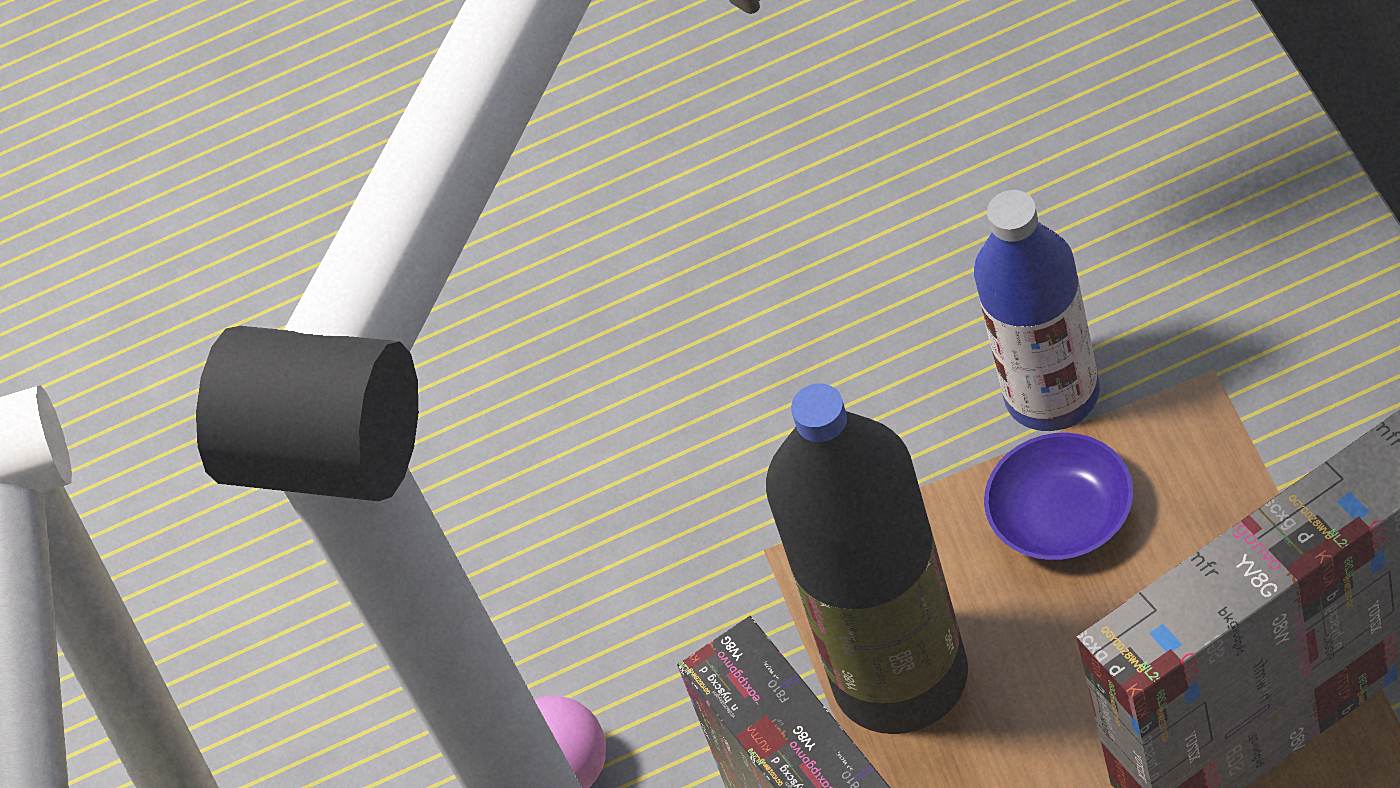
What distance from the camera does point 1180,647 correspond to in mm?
2374

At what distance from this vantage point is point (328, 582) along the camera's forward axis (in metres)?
2.738

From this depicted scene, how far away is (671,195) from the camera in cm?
286.2

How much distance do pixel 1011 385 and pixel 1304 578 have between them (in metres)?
0.335

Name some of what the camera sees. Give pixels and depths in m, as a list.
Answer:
- bottle (1035, 317): 2.587 m

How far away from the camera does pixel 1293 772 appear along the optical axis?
2.522m

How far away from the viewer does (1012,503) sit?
2.660m

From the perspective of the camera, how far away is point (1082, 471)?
2.665 m

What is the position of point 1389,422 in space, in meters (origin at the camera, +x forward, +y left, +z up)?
(2.431, -0.407, -0.017)

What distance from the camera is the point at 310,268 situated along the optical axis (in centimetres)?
288.7

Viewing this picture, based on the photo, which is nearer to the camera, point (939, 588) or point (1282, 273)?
point (939, 588)

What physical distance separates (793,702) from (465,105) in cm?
45.2

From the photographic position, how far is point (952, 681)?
257.6 centimetres

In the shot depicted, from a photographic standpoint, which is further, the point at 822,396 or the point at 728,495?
the point at 728,495

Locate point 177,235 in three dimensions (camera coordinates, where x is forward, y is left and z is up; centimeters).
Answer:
(292.7, 37.1, 11.3)

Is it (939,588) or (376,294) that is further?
(939,588)

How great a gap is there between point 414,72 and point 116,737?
29.08 inches

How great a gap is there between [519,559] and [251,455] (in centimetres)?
86.5
